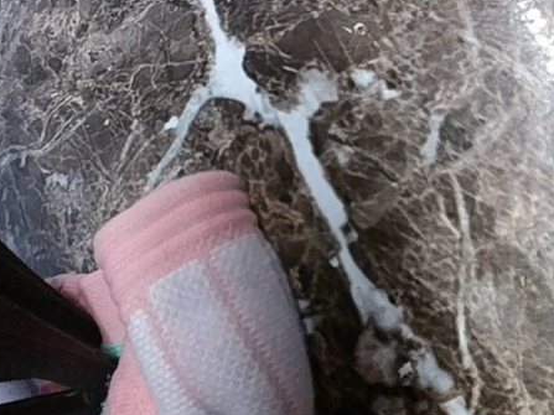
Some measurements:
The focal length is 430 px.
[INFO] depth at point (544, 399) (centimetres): 8
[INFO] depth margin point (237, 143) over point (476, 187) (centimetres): 3
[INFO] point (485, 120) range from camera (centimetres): 8
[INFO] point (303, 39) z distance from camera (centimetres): 10
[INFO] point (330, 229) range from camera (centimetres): 10
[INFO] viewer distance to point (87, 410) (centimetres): 10
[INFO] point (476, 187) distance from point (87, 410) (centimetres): 12
